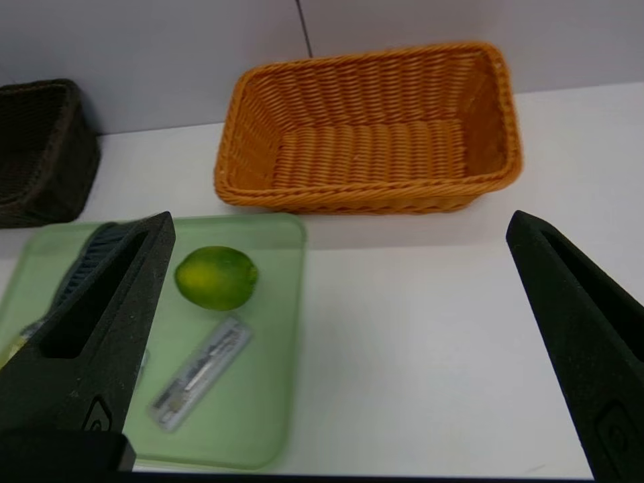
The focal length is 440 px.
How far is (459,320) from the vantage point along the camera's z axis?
413 mm

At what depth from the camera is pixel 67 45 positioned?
0.506 metres

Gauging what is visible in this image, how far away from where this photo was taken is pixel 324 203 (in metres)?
0.414

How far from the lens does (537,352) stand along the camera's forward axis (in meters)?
0.388

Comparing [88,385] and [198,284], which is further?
[198,284]

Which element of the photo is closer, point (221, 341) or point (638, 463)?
point (638, 463)

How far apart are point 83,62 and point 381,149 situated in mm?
385

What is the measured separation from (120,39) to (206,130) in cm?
15.4

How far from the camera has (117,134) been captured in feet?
2.073

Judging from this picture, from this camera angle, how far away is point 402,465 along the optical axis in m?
0.363

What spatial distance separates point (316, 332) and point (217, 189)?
173 millimetres

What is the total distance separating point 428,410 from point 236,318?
0.675ft

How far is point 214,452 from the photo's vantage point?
0.390m

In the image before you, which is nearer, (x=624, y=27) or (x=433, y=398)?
(x=433, y=398)

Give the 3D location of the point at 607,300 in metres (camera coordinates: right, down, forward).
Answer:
(0.056, 0.012, 0.088)

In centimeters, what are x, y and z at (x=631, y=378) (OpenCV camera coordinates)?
(4.9, 2.2, 7.1)

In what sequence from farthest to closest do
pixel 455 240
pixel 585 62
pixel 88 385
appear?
1. pixel 585 62
2. pixel 455 240
3. pixel 88 385

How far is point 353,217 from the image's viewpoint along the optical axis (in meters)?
0.491

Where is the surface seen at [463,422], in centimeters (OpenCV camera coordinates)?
(11.9, 15.3, 37.1)

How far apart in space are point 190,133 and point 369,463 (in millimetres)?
472

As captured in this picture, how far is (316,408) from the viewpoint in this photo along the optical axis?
396 millimetres

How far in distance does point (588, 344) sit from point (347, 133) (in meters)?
0.489

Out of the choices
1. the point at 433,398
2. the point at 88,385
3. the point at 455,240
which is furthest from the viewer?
the point at 455,240
